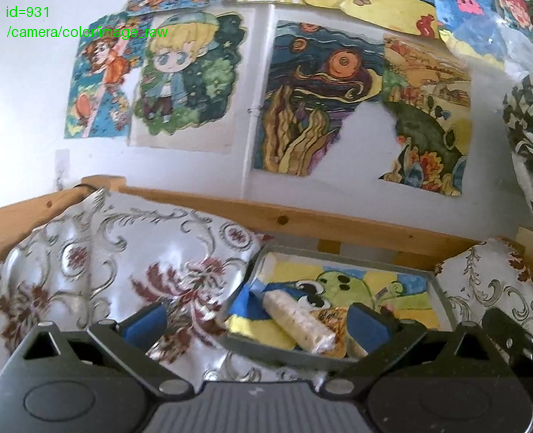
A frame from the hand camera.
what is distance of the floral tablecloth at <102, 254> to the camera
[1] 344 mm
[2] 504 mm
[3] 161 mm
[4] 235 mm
[1] 344 mm

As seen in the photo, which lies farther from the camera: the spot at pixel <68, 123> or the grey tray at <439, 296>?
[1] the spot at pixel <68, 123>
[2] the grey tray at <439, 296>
[1] the spot at pixel <68, 123>

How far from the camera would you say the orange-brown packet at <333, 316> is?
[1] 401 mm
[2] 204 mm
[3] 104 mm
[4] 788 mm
[1] 401 mm

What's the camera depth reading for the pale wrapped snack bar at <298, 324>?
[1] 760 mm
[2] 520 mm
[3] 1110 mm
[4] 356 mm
[4] 356 mm

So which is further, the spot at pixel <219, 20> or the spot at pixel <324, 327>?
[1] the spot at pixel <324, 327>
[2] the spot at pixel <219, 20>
[2] the spot at pixel <219, 20>

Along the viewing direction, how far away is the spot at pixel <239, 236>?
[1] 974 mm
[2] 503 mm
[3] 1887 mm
[2] 503 mm

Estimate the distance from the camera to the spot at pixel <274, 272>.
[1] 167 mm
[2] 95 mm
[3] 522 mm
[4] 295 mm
[3] 522 mm

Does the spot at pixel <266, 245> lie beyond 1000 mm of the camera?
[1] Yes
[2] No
[2] No

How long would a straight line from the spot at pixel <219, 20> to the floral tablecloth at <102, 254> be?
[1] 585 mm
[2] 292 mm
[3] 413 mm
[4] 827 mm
[1] 585 mm

